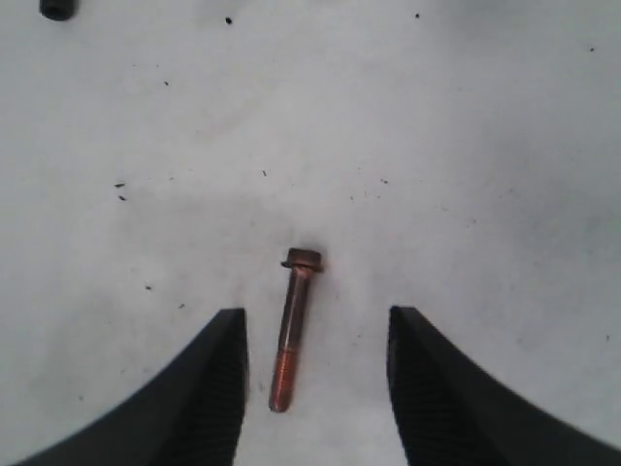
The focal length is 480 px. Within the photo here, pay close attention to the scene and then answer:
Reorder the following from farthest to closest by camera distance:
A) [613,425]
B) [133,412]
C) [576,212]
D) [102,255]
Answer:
[102,255] → [576,212] → [613,425] → [133,412]

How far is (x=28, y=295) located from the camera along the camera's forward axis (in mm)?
276

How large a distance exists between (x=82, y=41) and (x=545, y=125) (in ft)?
0.932

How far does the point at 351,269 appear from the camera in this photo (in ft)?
0.762

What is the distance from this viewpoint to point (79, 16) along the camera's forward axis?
324mm

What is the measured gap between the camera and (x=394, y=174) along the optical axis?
0.784ft

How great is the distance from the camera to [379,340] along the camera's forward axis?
0.220 meters

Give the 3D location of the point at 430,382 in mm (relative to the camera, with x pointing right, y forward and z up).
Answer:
(21, 85, -30)

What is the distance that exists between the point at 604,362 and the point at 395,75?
0.163m

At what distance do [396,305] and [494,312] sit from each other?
42 millimetres

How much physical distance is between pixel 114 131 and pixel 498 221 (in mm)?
222

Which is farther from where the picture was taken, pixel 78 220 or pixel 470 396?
pixel 78 220

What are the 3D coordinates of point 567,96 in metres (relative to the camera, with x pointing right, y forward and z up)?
(0.120, 0.227, 0.054)

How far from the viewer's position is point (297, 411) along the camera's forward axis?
22.2 cm

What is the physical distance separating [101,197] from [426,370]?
0.244 meters

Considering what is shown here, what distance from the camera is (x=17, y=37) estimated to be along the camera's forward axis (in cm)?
33.4

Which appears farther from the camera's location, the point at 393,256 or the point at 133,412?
the point at 393,256

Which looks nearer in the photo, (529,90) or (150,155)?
(529,90)

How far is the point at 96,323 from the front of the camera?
10.25 inches

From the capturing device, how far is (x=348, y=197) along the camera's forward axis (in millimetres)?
242

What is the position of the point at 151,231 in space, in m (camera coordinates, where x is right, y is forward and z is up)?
(-0.088, 0.266, -0.011)

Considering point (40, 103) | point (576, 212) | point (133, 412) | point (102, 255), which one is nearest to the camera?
point (133, 412)

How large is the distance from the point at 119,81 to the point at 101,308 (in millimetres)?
139
